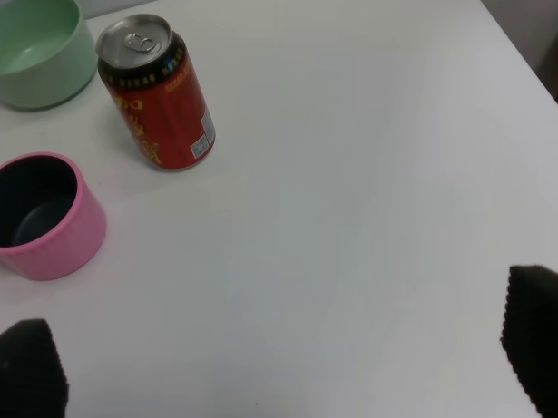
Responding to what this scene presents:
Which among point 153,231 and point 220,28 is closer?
point 153,231

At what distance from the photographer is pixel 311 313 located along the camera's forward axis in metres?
0.351

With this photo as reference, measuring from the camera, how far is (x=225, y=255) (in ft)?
1.251

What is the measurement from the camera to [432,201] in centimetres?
40.5

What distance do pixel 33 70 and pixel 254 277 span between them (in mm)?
264

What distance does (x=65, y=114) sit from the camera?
1.574 feet

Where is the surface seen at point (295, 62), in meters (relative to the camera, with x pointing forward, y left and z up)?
(0.516, -0.015, 0.137)

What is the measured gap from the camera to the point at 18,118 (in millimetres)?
479

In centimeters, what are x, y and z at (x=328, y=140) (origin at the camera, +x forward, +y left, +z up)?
(45.0, -4.1, 5.5)

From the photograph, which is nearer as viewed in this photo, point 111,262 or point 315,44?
point 111,262

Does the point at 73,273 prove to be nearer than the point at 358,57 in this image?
Yes

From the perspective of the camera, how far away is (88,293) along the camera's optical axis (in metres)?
0.364

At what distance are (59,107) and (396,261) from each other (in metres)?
0.319

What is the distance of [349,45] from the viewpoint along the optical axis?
529 mm

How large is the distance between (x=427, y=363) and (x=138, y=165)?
0.851ft

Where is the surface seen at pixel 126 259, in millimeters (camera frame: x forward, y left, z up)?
(380, 104, -35)

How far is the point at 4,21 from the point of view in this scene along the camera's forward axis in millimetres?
515

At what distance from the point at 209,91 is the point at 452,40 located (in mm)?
236

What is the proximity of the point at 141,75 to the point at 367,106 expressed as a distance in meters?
0.200

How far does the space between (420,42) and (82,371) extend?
16.09 inches

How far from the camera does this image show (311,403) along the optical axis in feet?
1.034
